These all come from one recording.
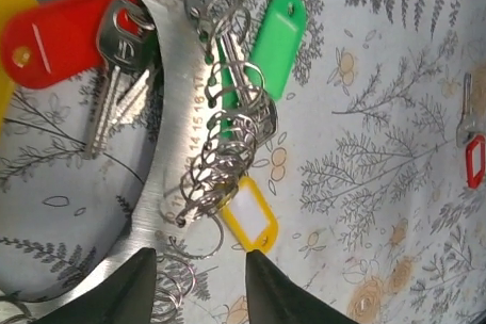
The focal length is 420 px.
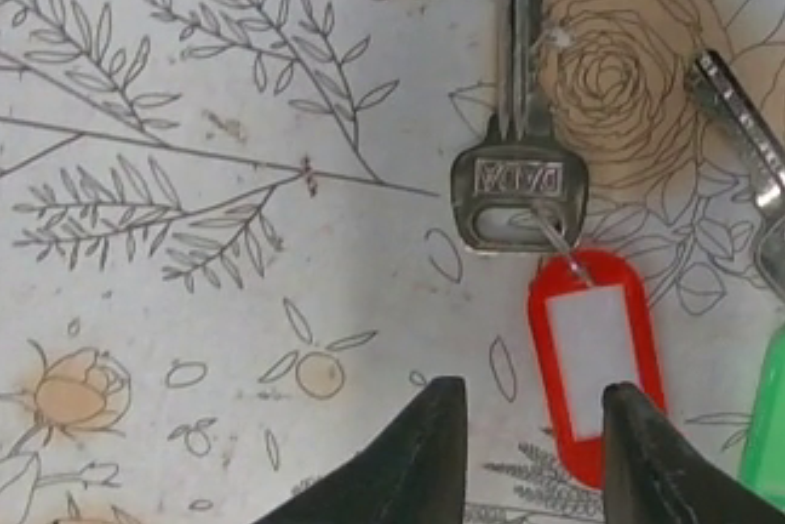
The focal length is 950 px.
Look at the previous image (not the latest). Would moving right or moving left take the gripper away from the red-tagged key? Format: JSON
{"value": "right"}
